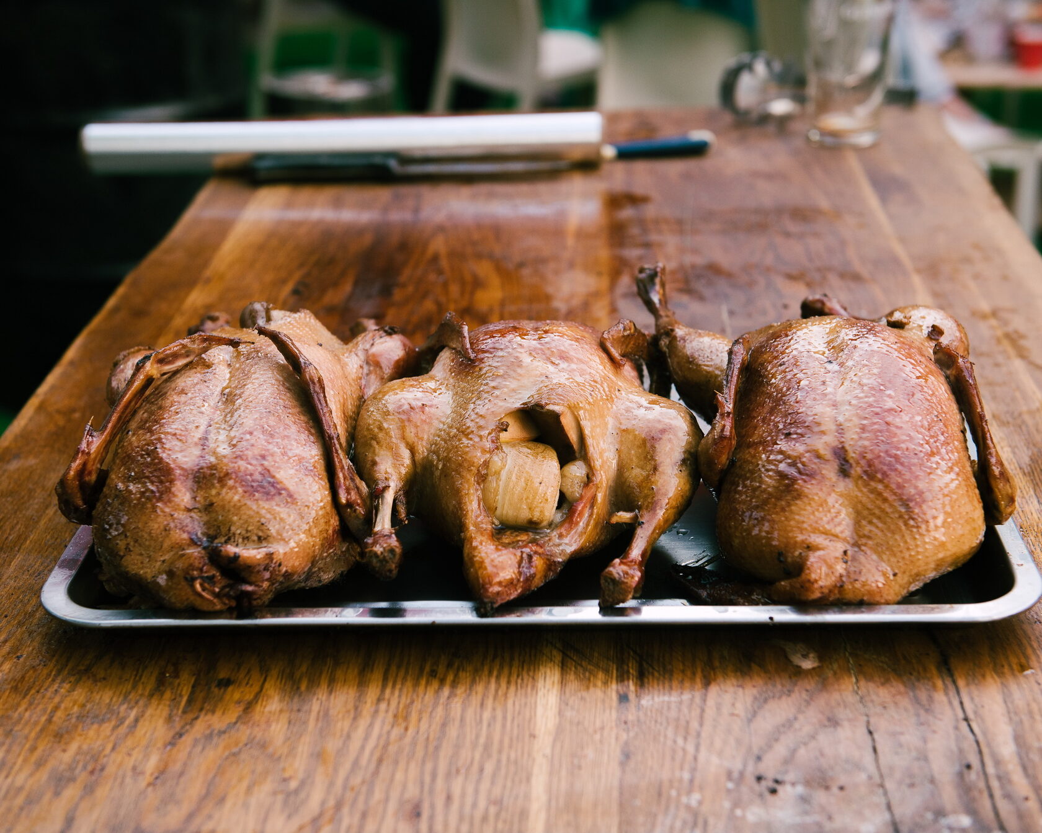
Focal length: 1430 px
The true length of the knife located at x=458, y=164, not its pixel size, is 41.0 centimetres.
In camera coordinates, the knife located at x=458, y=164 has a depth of 121.3 centimetres.
